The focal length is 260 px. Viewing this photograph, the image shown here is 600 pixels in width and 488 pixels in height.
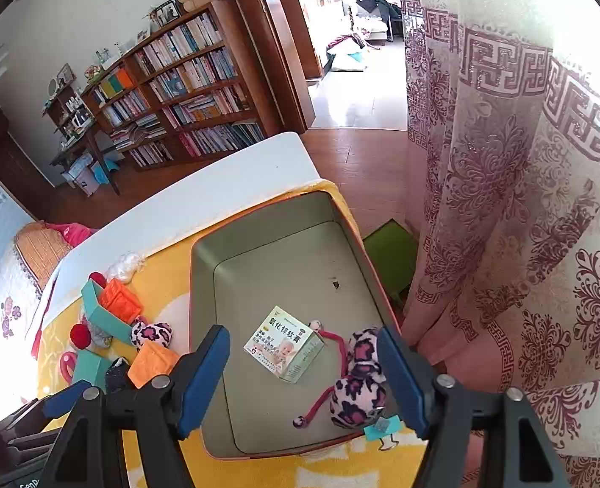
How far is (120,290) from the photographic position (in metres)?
0.30

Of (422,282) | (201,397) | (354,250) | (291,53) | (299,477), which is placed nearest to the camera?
(201,397)

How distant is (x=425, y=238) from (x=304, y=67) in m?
2.57

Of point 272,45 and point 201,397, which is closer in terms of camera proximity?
point 201,397

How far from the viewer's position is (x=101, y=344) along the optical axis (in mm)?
300

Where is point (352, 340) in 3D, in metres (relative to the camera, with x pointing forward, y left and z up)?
(0.205, -0.044, -0.081)

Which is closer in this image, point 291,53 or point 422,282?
point 422,282

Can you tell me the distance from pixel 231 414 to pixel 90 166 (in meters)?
3.49

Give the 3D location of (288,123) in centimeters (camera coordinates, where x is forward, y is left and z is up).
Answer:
(167.5, 8.2, 84.0)

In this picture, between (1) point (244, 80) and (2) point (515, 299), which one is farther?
(1) point (244, 80)

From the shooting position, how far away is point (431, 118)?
14.00 inches

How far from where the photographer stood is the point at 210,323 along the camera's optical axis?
0.884 ft

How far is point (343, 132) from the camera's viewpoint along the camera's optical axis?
64.85 inches

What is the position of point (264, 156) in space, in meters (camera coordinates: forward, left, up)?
(0.481, 0.068, 0.169)

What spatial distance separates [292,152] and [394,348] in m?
0.43

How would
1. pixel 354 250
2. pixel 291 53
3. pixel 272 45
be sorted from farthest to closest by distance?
pixel 291 53, pixel 272 45, pixel 354 250

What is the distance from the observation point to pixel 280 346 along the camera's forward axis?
0.20 metres

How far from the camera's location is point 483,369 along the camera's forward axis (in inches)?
16.04

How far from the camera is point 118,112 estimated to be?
64.14 inches

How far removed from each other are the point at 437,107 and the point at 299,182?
257mm

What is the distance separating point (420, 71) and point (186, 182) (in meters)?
0.63

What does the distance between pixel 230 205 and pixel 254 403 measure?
1.005 feet

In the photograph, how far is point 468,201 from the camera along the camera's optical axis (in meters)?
0.22
